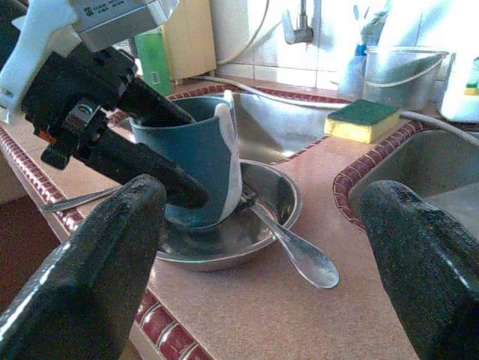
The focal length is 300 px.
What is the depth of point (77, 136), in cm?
14.7
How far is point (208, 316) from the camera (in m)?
0.186
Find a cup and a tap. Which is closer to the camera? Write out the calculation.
Cup: at (202, 146), depth ≈ 20.7 cm
Tap: at (303, 34), depth ≈ 62.0 cm
Compare the depths: 20.7 < 62.0
Closer to the camera: cup
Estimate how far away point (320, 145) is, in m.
0.404
